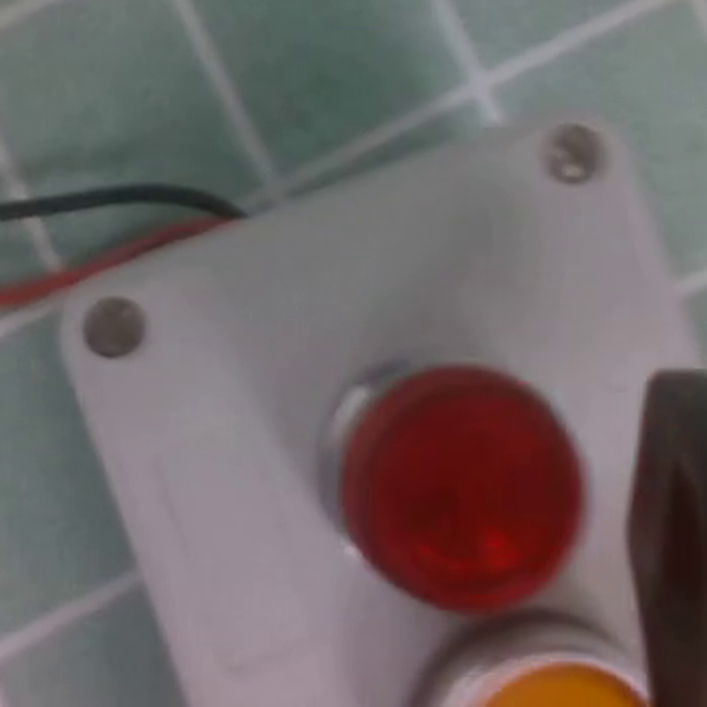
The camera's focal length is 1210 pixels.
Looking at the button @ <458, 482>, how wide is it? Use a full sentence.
Side to side, the width of the button @ <458, 482> is about 2.9 cm.

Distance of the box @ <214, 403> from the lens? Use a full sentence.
The box @ <214, 403> appears at a camera distance of 14.2 cm.

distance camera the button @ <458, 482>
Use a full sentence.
The distance between the lens and the button @ <458, 482> is 12.7 cm.

